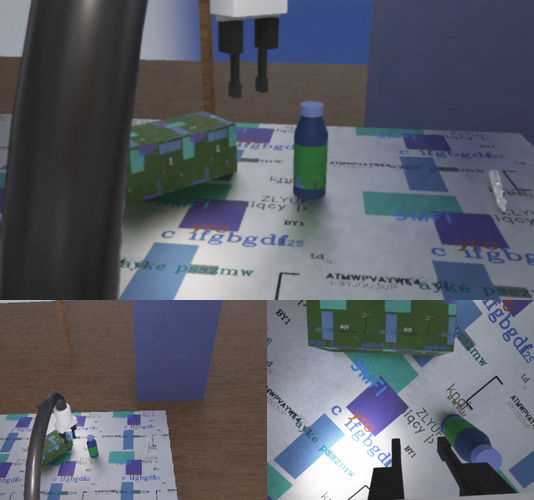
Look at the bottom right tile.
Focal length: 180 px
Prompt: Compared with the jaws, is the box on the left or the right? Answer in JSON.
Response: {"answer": "left"}

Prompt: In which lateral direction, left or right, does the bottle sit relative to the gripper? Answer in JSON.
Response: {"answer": "right"}

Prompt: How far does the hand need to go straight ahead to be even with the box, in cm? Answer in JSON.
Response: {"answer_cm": 7.4}

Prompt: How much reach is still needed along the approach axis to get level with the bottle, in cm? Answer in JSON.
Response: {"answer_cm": 4.6}

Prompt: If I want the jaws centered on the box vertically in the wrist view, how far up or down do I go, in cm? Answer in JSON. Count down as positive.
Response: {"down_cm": -12.2}

